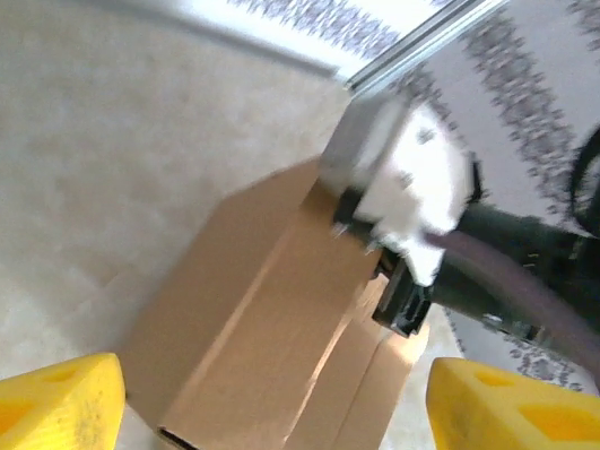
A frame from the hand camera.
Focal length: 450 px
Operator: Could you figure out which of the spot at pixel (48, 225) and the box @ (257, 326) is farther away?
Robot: The spot at pixel (48, 225)
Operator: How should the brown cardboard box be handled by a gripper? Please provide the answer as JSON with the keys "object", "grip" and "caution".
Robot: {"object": "brown cardboard box", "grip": "Hold it firmly but gently by its sides or an edge.", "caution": "Avoid squeezing hard, as the cardboard may crush or bend."}
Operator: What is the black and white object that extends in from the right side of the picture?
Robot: It appears to be a robotic arm or similar mechanical device.
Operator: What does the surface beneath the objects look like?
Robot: It is a beige, mottled surface that resembles stone or tile.
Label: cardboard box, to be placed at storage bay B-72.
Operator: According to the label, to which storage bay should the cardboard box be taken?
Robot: The cardboard box should be taken to storage bay B-72.
